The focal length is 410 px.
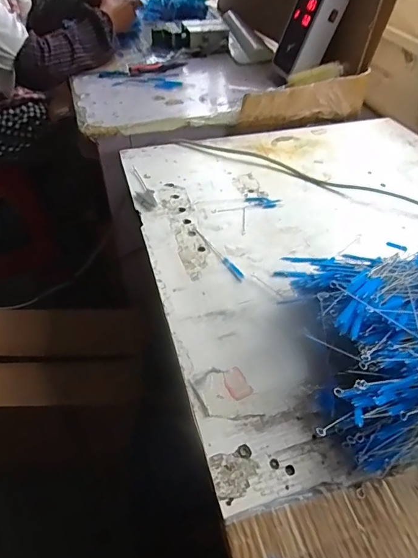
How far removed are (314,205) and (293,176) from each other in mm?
91

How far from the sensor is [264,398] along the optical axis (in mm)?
421

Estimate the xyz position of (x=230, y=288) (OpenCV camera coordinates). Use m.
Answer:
(0.028, 0.012, 0.529)

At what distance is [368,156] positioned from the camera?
2.576 feet

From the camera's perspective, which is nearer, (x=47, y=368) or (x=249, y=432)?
(x=249, y=432)

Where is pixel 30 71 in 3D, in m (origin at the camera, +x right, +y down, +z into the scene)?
(-0.407, -0.474, 0.953)

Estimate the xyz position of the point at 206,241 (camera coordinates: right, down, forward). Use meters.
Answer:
(-0.003, -0.053, 0.598)

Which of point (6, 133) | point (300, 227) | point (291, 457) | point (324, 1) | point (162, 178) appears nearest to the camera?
point (291, 457)

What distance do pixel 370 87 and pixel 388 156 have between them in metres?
0.428

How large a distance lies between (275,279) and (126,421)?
1.540 ft

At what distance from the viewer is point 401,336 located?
1.269 feet

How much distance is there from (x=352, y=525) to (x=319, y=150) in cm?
65.6

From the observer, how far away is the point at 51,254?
1.710 metres

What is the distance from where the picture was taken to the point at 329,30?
35.08 inches

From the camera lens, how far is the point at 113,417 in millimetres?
829

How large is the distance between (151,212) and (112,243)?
0.401 meters

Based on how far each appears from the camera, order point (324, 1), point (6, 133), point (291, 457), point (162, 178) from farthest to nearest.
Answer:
point (6, 133) > point (324, 1) > point (162, 178) > point (291, 457)

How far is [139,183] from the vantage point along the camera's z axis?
0.707 meters

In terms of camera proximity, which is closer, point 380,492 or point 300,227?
point 380,492

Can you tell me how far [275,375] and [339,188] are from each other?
1.330 feet

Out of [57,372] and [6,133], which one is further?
[6,133]

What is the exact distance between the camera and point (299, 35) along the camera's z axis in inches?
35.98

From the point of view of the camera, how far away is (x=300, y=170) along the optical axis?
0.753 metres
